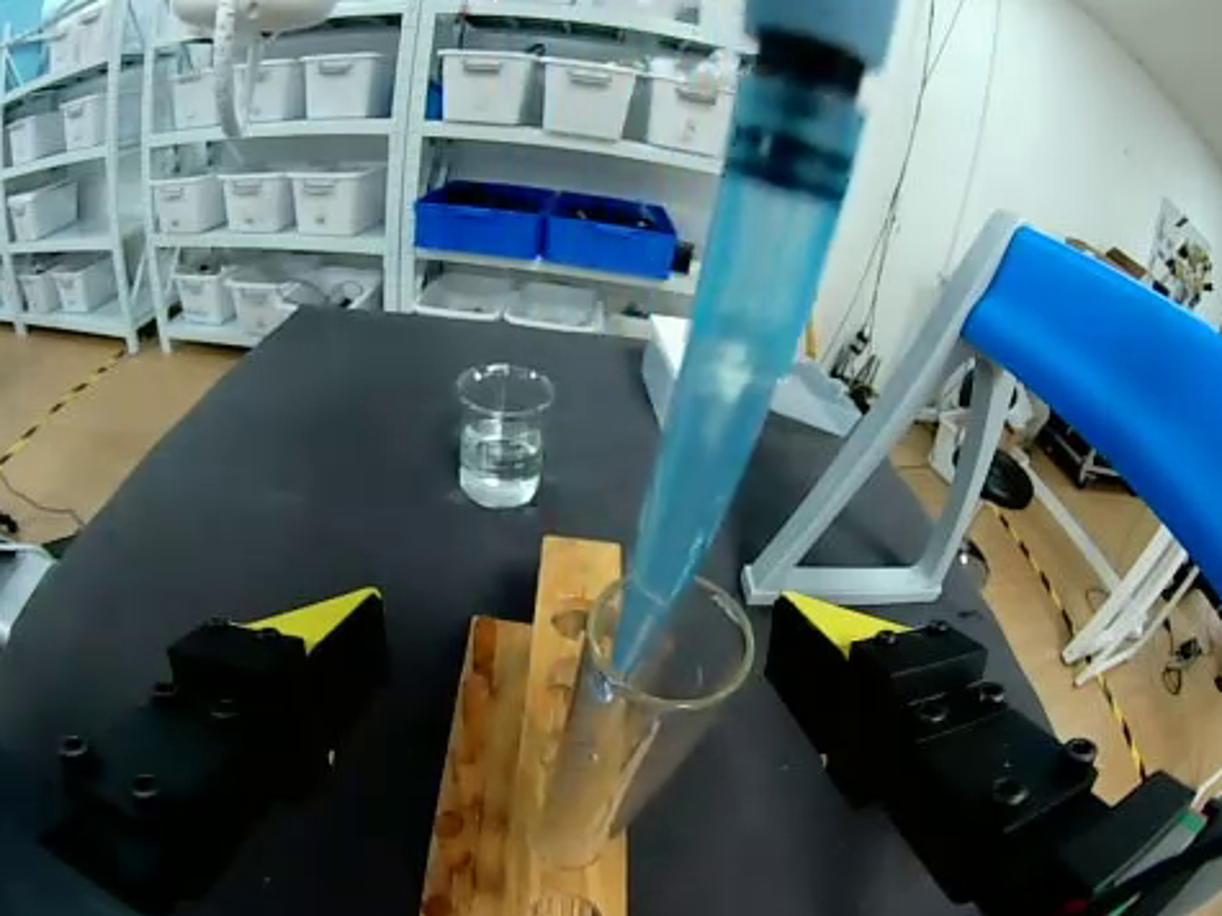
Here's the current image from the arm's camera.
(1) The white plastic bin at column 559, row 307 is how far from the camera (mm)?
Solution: The white plastic bin at column 559, row 307 sits 2031 mm from the camera.
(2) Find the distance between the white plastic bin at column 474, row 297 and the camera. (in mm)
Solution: Looking through the camera, the white plastic bin at column 474, row 297 is about 2020 mm away.
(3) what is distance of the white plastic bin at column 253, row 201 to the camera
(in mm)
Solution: Measured from the camera, the white plastic bin at column 253, row 201 is 1608 mm away.
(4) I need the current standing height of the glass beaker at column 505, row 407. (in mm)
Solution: As it sits, the glass beaker at column 505, row 407 is 81 mm tall.
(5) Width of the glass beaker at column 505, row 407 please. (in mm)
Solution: The glass beaker at column 505, row 407 measures 52 mm across.
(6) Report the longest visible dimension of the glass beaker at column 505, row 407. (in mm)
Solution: In real life, the glass beaker at column 505, row 407 is about 100 mm long.
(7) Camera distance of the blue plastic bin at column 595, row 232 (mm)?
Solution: The camera sees the blue plastic bin at column 595, row 232 at a depth of 1597 mm.
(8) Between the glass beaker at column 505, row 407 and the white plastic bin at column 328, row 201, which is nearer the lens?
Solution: Comparing the white plastic bin at column 328, row 201 and the glass beaker at column 505, row 407, the smaller distance from the camera belongs to the glass beaker.
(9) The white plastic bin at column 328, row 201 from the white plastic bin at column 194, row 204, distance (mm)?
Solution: distance from the white plastic bin at column 328, row 201 to the white plastic bin at column 194, row 204 is roughly 606 mm
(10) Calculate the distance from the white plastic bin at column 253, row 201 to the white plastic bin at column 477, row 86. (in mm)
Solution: The direct distance between the white plastic bin at column 253, row 201 and the white plastic bin at column 477, row 86 works out to 928 mm.
